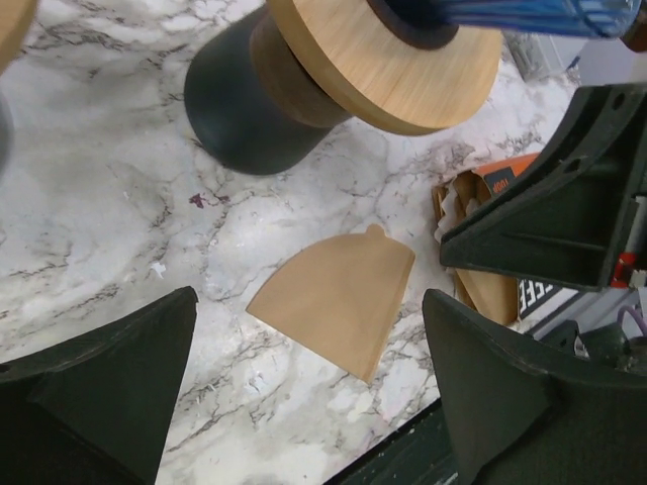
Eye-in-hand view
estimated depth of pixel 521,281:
13 in.
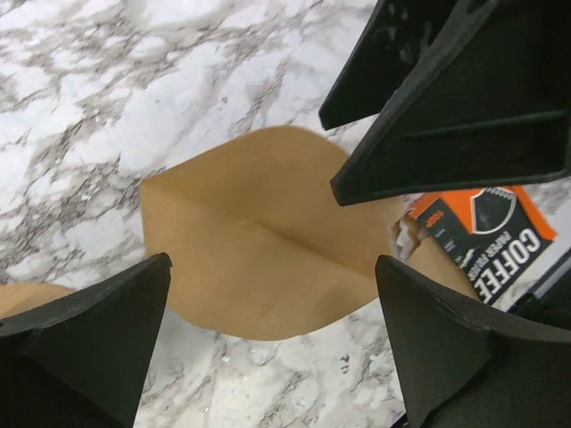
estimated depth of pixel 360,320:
16 in.
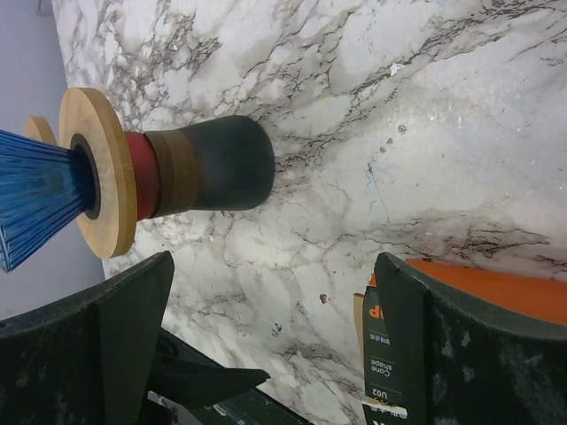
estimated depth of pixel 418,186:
9 in.
